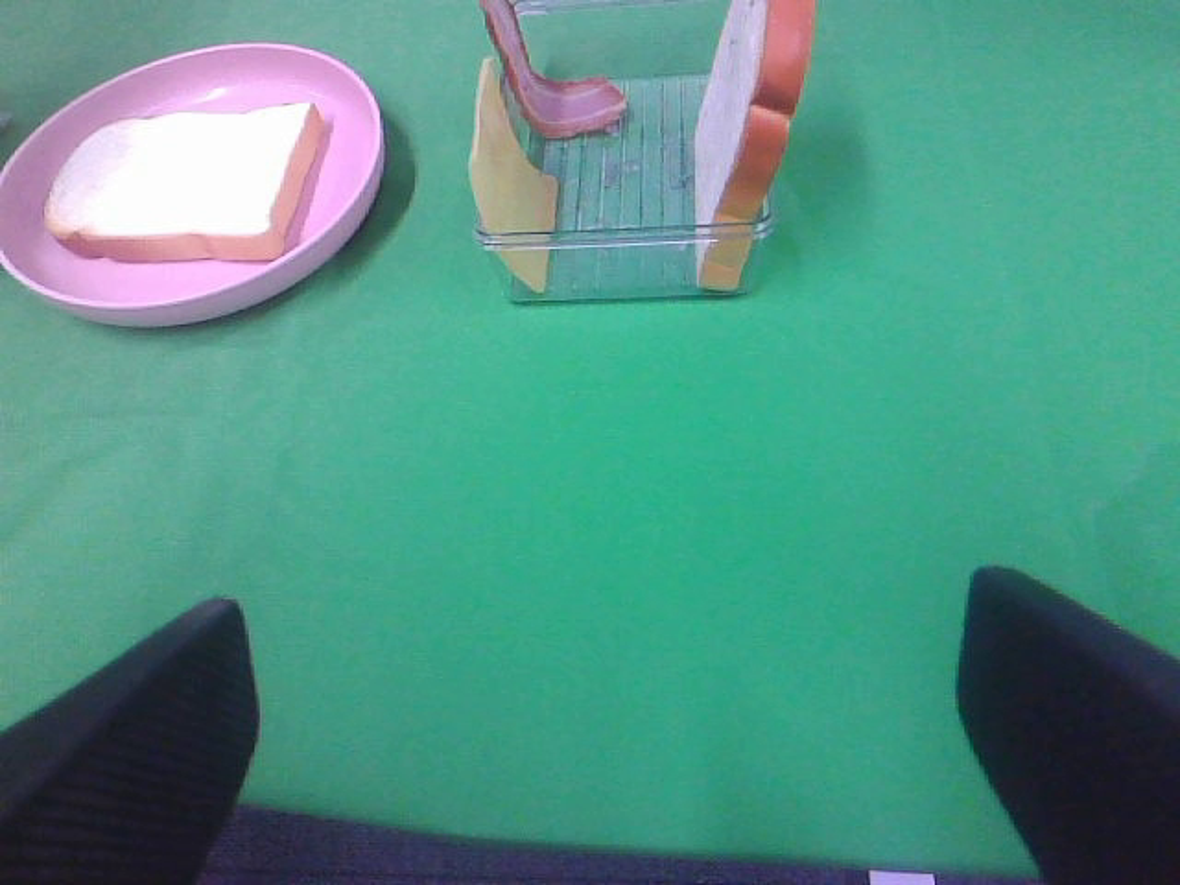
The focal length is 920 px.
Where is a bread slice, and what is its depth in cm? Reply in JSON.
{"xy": [187, 185], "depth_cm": 47.0}
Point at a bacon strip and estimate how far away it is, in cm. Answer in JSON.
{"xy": [563, 109], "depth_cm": 50.8}
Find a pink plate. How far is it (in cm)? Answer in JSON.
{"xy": [247, 74], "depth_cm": 54.7}
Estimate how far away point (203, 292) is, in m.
0.427
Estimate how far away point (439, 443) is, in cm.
40.1
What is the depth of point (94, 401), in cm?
43.2
